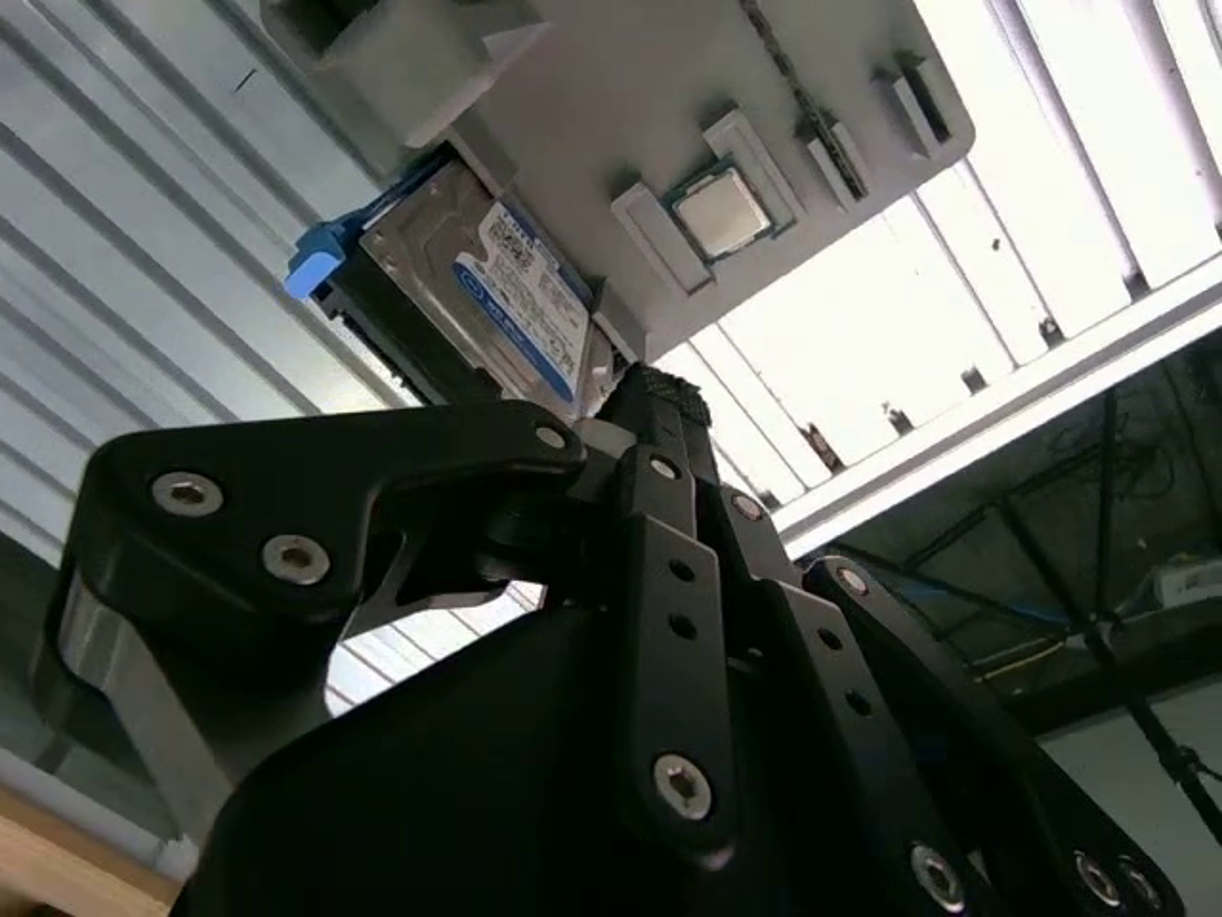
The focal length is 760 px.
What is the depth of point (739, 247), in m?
0.331
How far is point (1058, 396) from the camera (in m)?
0.378
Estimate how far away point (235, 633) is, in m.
0.069
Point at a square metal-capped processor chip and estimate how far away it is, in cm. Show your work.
Pixel: (718, 211)
Opposite edges: (699, 180), (743, 248)
Span in the image = sqrt((743 - 699)^2 + (248 - 180)^2) = 81 px
Real span ≈ 3.4 cm
Depth = focal length * real span / span in the image = 760 * 3.4 / 81 = 31.9 cm
